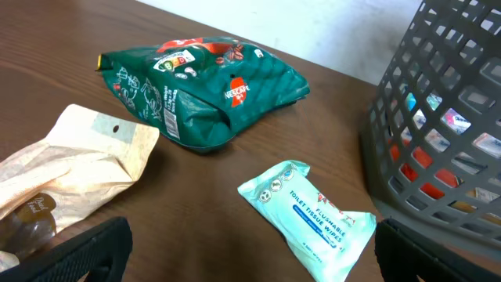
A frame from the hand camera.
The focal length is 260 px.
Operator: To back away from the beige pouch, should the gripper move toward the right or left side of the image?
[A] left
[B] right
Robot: [B]
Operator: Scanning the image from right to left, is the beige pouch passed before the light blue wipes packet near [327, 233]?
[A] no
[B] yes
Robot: [A]
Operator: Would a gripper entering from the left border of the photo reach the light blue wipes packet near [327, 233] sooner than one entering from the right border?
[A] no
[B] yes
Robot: [A]
